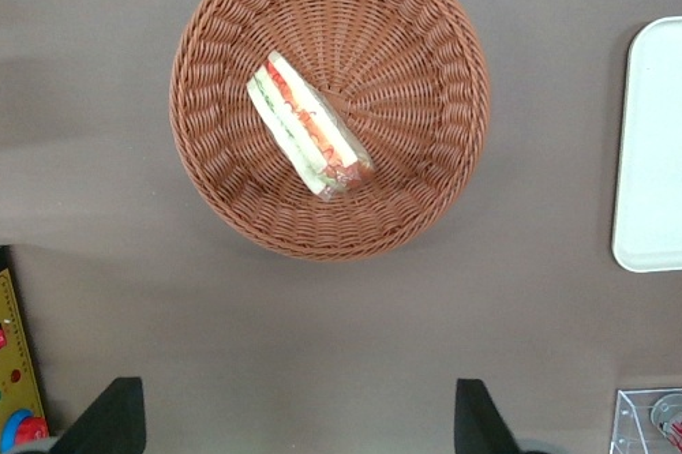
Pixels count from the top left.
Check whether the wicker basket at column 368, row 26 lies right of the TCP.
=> yes
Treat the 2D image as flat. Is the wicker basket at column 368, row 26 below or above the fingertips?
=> above
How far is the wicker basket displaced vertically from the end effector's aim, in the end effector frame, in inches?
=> up by 6.8 inches
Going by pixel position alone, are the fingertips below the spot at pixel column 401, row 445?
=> no
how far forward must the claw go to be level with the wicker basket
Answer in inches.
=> about 14.6 inches
